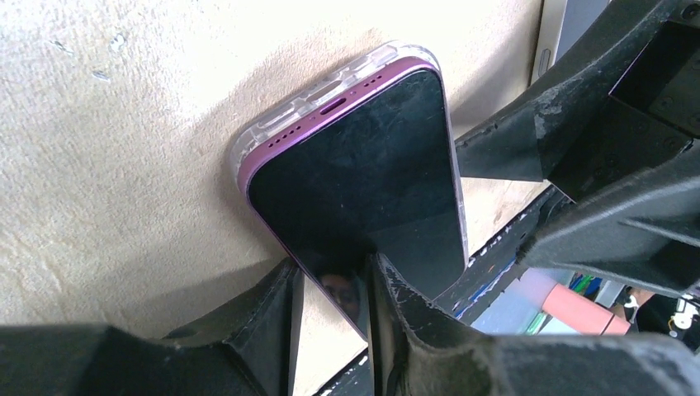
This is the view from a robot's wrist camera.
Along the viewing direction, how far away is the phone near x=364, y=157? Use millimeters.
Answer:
Roughly 117 mm from the viewpoint.
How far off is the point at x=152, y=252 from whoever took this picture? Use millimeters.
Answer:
I'd say 106 mm.
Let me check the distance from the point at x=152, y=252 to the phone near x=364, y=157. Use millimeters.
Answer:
It's about 71 mm.
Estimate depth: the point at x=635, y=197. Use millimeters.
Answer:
It's 112 mm away.
